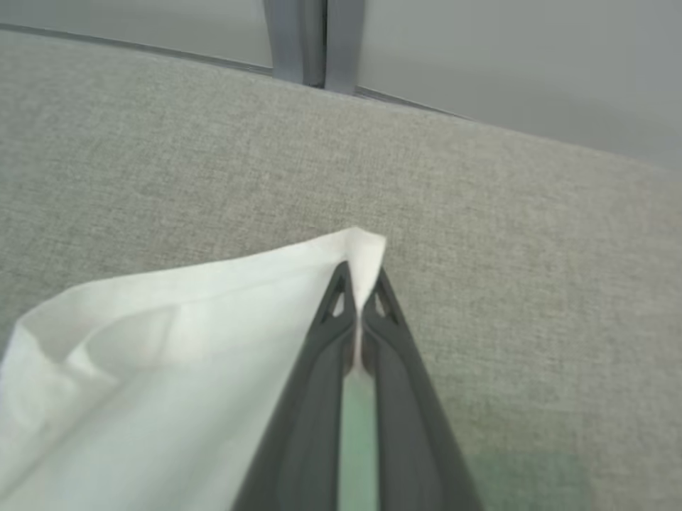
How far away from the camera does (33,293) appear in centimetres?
11.2

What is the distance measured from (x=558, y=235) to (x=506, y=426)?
3.11 inches

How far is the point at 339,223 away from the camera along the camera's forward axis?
5.08 inches

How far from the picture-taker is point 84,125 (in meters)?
0.138

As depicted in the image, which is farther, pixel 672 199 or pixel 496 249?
pixel 672 199

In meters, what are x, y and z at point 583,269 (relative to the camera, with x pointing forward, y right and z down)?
(0.132, 0.097, 0.006)

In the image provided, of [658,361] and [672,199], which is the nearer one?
[658,361]

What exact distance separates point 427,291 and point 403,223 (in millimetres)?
28

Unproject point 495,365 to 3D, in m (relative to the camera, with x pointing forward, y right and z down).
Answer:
(0.115, 0.053, 0.038)

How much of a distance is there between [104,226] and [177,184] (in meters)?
0.028

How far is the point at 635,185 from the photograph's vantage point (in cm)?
15.5

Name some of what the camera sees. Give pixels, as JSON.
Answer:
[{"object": "grey upright post", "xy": [306, 42]}, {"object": "white sleeve", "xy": [192, 355]}]

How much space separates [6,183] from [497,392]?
7.33 inches

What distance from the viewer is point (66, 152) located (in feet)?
0.434

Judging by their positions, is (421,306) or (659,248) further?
(659,248)

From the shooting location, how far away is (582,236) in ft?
0.455

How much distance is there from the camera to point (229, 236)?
0.124 meters

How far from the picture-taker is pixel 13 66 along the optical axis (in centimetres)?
14.9
